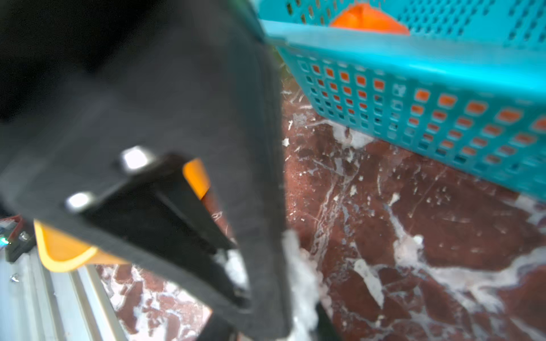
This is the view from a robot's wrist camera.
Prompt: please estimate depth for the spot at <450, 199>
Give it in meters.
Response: 0.135

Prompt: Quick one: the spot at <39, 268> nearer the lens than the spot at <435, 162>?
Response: nope

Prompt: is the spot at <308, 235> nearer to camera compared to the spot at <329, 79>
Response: nope

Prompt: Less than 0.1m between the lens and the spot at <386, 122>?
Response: nope

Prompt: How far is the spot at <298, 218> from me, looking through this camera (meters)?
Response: 0.164

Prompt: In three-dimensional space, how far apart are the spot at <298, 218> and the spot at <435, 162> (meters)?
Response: 0.114

